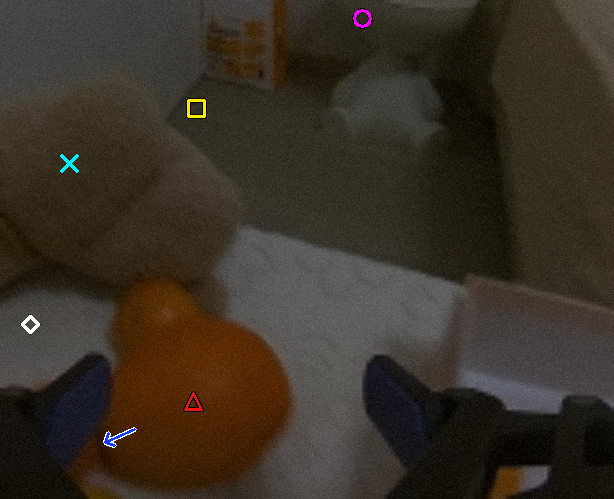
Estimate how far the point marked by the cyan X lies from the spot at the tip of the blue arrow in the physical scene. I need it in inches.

Approximately 4.7 in

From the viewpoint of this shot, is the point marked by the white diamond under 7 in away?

No

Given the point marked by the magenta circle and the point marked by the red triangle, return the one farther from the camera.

The point marked by the magenta circle

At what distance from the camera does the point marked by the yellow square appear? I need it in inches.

Approximately 56.3 in

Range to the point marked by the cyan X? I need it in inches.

Approximately 8.7 in

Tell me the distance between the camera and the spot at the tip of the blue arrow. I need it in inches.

Approximately 8.0 in

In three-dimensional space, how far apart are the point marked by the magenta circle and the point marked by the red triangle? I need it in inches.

Approximately 45.6 in

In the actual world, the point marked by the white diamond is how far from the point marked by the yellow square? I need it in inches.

Approximately 48.8 in

